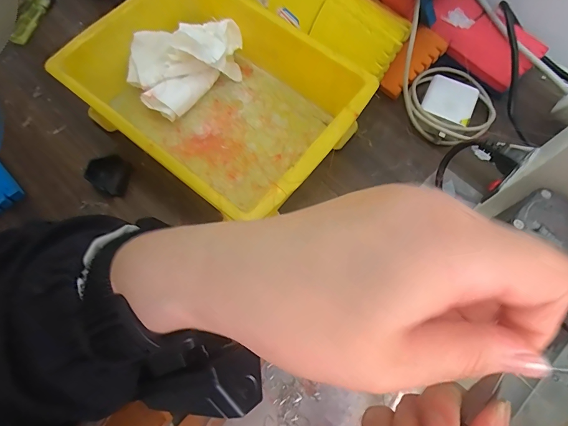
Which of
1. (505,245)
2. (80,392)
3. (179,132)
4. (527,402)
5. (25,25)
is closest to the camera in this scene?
(505,245)

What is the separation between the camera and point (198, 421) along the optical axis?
27.7 centimetres

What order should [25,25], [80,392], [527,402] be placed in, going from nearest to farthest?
[80,392]
[527,402]
[25,25]

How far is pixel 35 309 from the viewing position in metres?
0.17

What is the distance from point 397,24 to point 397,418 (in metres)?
0.32

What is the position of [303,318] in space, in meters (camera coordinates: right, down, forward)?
(0.006, 0.034, 0.114)

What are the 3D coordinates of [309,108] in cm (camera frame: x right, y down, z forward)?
(2.8, -11.5, 39.0)

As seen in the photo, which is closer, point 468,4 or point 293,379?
point 293,379

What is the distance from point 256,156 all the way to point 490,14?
1.023 ft

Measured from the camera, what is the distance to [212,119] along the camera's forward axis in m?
0.37

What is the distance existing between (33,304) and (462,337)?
18.6 centimetres

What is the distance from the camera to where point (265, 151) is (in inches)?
14.17

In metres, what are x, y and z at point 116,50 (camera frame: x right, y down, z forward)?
(-0.164, -0.159, 0.348)

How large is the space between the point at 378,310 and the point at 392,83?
331 mm

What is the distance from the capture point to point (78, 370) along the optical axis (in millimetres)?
173

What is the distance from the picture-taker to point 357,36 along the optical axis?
346 millimetres

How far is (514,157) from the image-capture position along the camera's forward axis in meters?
0.30

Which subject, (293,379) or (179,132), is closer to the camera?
(293,379)

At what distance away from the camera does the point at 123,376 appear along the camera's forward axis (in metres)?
0.19

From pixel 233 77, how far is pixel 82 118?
0.17 metres

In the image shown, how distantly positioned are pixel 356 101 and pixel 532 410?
0.27m

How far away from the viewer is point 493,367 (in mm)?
122

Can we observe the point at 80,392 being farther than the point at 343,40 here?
No
